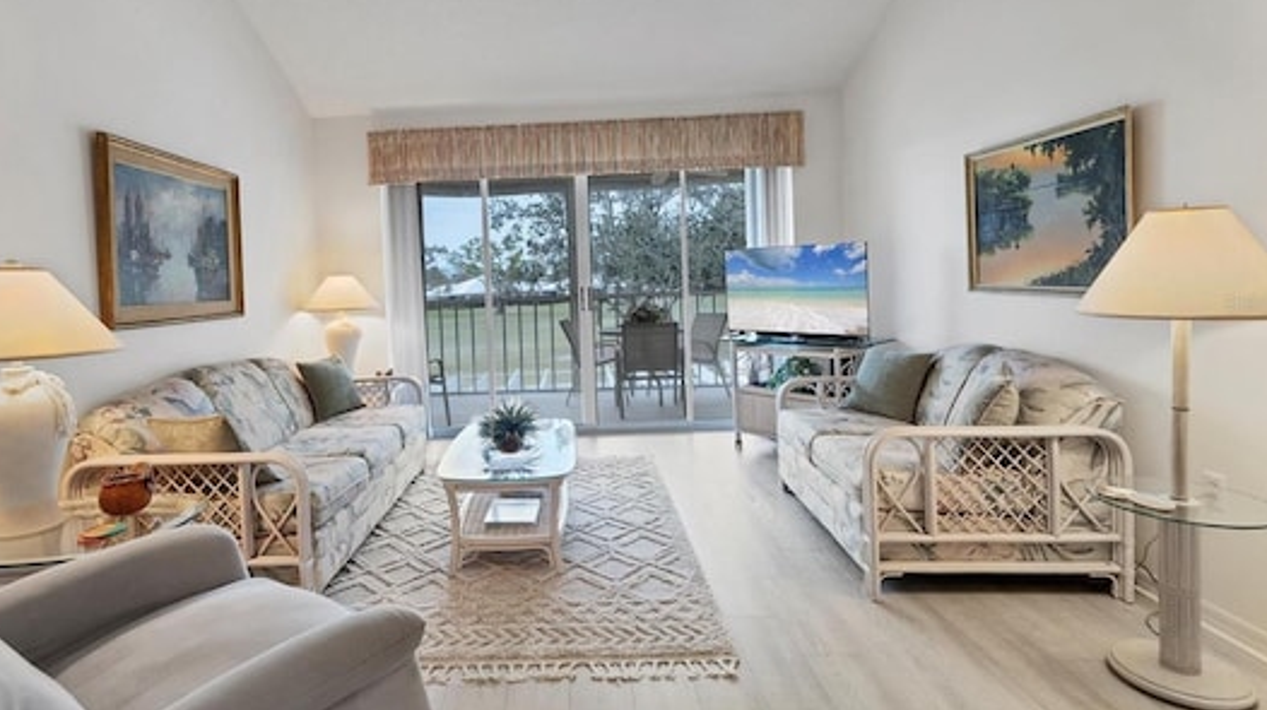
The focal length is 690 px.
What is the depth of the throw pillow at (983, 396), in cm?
264.9
